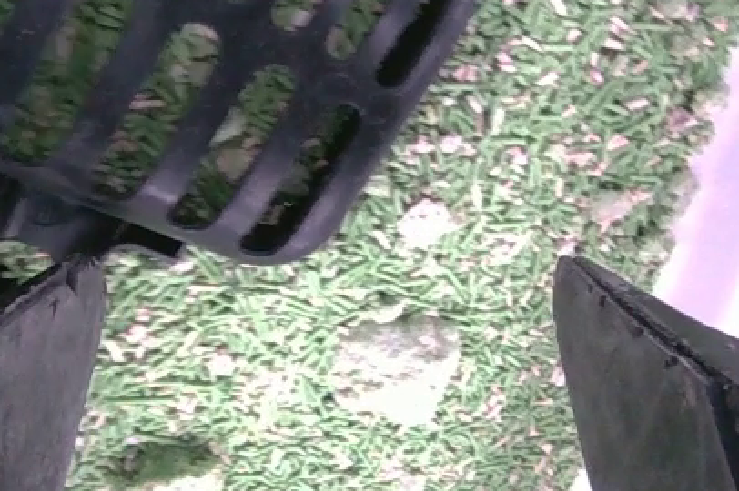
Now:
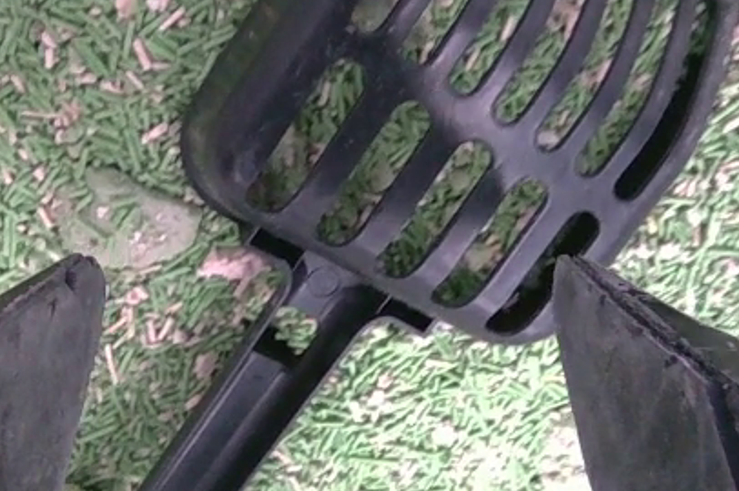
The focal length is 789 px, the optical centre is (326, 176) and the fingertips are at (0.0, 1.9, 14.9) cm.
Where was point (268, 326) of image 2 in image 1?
out of view
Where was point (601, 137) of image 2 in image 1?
[362, 15]
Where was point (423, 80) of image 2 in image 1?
out of view
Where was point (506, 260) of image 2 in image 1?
[258, 166]
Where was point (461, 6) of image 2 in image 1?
out of view
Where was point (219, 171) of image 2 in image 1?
out of view
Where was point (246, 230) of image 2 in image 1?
out of view
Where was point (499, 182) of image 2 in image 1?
[234, 74]
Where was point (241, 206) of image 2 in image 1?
out of view
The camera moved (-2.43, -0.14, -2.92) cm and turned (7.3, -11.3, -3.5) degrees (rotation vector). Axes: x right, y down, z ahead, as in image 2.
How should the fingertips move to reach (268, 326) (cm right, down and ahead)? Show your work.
Match in image 1: out of view, so can't triangulate
Estimated depth: about 19.5 cm
Right of the camera = (x - centre x) * depth / focal length = (268 - 326) * 19.5 / 789 = -1.4 cm
Down from the camera = (y - centre y) * depth / focal length = (326 - 176) * 19.5 / 789 = 3.7 cm
Offset = (right, down, depth) - fingertips = (-1.4, 3.7, 19.5) - (0.0, 1.9, 14.9) = (-1.4, 1.8, 4.6) cm
Between the fingers? no
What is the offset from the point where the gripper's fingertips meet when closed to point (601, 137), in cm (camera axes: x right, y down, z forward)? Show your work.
Match in image 1: (362, 15)
Lens distortion: small
Corrected for the turn = (362, 15) rotated by (-7.3, 11.3, 3.5) degrees = (526, 122)
Parallax in x = 526 - 601 = -75 px
Pixels from centre = 526 - 326 = 200 px
Depth = (focal length * move right - pixels from centre * move ahead) / parallax = (789 * (-2.43) - 200 * (-2.92)) / (-75) = (-1917.27 - (-584)) / (-75) = -1333.27 / (-75) = 17.8 cm
Right of the camera = (x - centre x) * depth / focal length = (601 - 326) * 17.8 / 789 = 6.2 cm
Down from the camera = (y - centre y) * depth / focal length = (137 - 176) * 17.8 / 789 = -0.9 cm
Offset = (right, down, depth) - fingertips = (6.2, -0.9, 17.8) - (0.0, 1.9, 14.9) = (6.2, -2.8, 2.9) cm
Between the fingers? no
